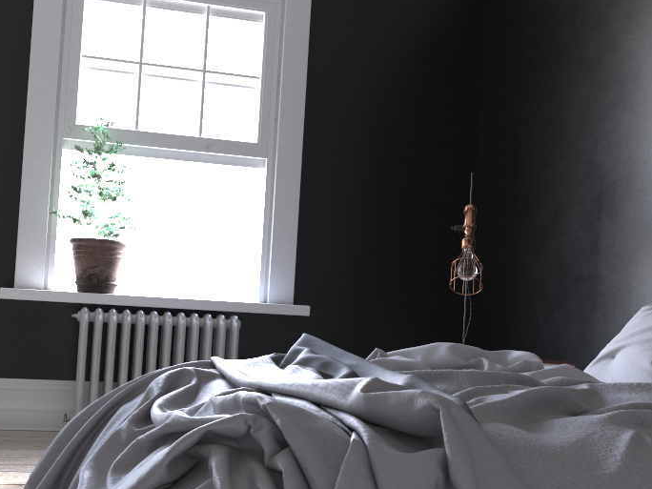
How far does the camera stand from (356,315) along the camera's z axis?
606 cm

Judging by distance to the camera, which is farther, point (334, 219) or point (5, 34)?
point (334, 219)

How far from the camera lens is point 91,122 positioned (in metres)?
5.47

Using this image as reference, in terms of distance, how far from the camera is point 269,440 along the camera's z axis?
172 centimetres

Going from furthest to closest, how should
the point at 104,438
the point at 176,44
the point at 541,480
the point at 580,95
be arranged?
the point at 176,44
the point at 580,95
the point at 104,438
the point at 541,480

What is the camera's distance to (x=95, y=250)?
5.20 metres

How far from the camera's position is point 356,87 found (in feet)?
20.1

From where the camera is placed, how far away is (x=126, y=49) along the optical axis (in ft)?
18.3

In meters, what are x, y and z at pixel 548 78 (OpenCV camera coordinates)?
(1.42, -1.06, 5.58)

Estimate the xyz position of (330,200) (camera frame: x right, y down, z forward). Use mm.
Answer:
(27, -310, 6039)

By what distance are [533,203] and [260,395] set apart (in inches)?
163

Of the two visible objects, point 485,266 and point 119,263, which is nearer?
point 119,263

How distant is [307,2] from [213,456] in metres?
4.71

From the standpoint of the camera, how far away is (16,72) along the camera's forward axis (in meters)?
5.42

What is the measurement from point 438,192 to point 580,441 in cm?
437

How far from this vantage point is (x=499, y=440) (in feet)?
6.29

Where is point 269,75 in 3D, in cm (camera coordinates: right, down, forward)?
(-39, -116, 583)

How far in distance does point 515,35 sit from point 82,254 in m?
3.31

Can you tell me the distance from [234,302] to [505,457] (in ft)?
12.3

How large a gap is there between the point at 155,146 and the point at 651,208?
303 cm

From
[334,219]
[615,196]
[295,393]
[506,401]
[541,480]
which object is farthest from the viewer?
[334,219]

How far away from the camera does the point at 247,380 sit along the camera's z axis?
2.39 m

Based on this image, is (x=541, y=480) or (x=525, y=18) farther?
(x=525, y=18)
